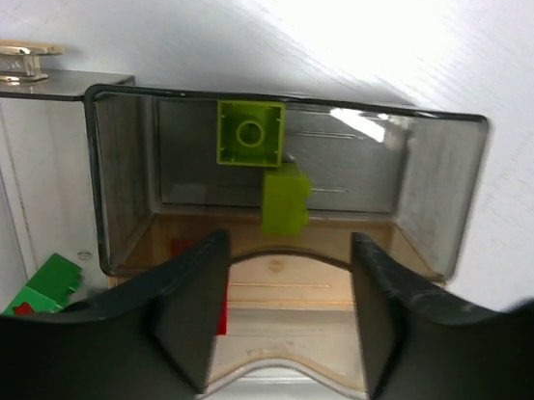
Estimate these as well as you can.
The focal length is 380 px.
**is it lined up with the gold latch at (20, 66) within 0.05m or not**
Nope

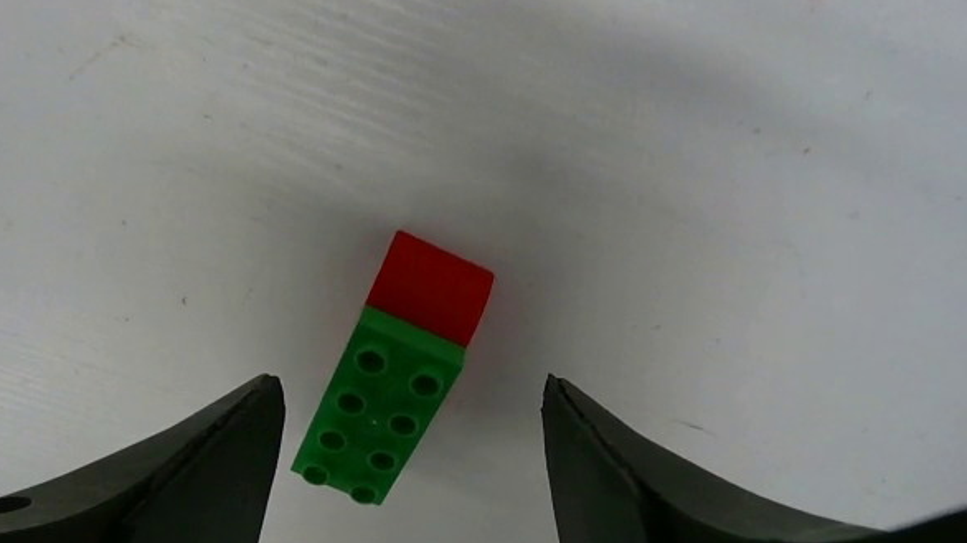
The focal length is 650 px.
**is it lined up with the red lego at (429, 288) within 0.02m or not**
Yep

